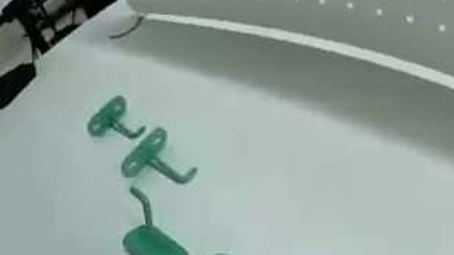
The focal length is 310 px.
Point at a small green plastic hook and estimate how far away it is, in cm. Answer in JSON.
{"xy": [143, 159], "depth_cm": 22.4}
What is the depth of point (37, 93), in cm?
40.5
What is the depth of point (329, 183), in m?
0.176
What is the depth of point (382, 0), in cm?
18.7
